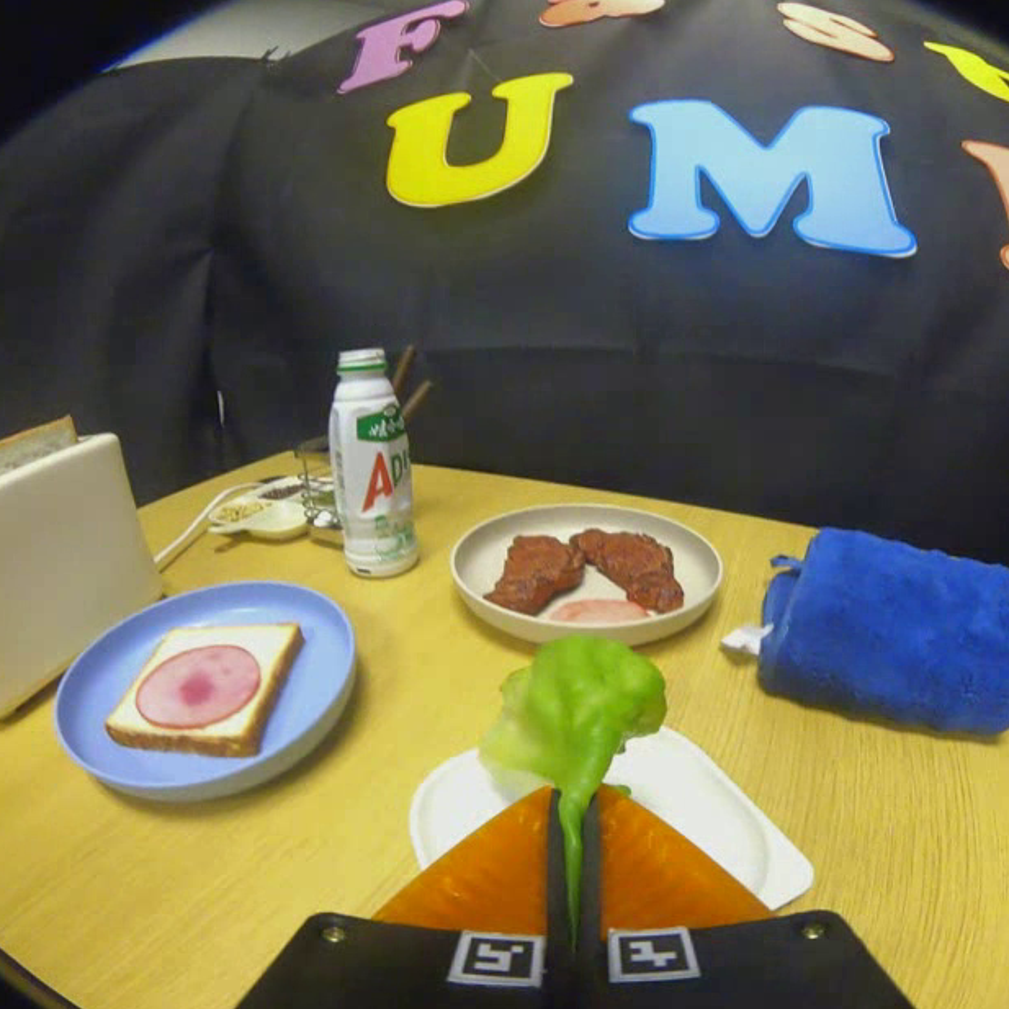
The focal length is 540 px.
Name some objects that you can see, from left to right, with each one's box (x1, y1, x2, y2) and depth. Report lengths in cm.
bread slice: [105, 623, 304, 757], 24.4 cm
pink ham slice: [136, 644, 262, 729], 24.6 cm
white bottle: [327, 348, 419, 577], 36.6 cm
white plate: [451, 504, 723, 644], 43.7 cm
brown fried meat: [486, 535, 585, 615], 40.4 cm
brown fried meat: [569, 528, 684, 613], 41.5 cm

